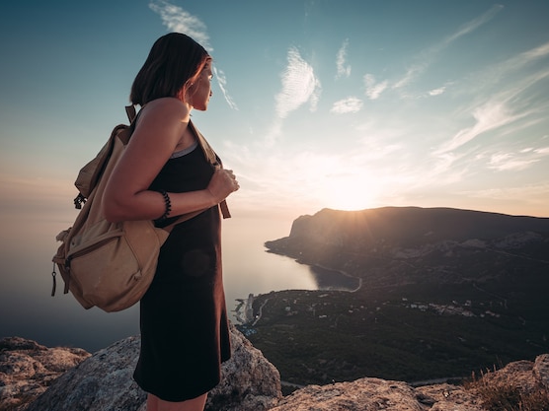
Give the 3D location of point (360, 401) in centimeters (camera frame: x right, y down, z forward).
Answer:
(110, 251, 339)

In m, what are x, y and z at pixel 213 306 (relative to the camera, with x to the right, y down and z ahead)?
(-0.36, 0.59, 1.58)

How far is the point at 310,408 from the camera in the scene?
333 cm

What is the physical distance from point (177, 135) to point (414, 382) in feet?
175

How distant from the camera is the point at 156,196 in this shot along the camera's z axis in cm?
130

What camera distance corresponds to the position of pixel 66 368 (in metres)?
8.32

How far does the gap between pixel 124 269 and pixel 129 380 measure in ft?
13.6

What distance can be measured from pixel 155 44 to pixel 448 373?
60.1 m

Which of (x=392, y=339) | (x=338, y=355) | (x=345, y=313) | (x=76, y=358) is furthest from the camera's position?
(x=345, y=313)

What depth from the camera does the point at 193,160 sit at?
150 centimetres

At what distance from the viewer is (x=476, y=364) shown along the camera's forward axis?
48508 millimetres

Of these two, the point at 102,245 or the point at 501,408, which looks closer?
the point at 102,245

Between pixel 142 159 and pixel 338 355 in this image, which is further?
pixel 338 355

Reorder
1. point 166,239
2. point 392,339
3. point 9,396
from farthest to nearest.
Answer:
point 392,339 > point 9,396 > point 166,239

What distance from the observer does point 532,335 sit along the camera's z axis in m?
61.2

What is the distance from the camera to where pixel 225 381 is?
4.44m

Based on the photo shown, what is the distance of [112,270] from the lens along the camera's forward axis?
1.18 m

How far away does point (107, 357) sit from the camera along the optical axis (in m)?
4.89

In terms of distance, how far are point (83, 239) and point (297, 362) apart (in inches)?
2183

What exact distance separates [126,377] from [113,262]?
4261mm

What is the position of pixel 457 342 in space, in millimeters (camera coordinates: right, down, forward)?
(40105, 30045, 57596)

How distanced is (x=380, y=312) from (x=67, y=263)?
285ft

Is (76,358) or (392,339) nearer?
(76,358)
